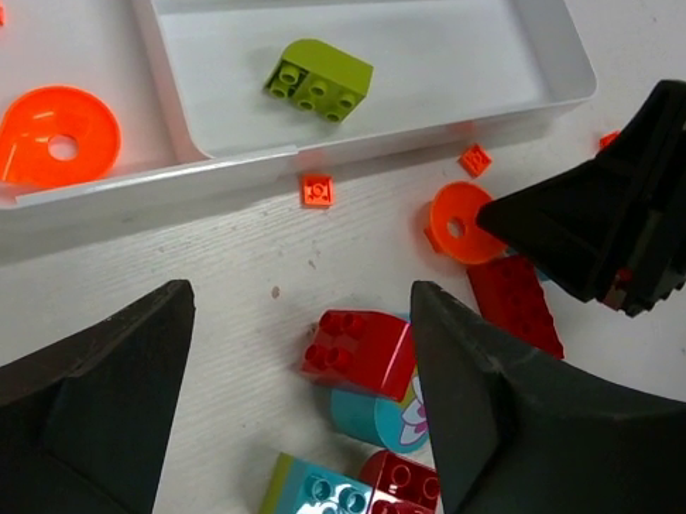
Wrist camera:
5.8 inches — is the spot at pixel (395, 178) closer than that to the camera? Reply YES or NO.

NO

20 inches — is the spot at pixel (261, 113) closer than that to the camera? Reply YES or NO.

YES

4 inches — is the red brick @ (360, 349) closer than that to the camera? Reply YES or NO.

NO

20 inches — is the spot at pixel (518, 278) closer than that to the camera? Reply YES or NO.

YES

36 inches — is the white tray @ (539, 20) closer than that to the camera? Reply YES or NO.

YES

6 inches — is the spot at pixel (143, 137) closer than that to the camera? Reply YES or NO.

NO

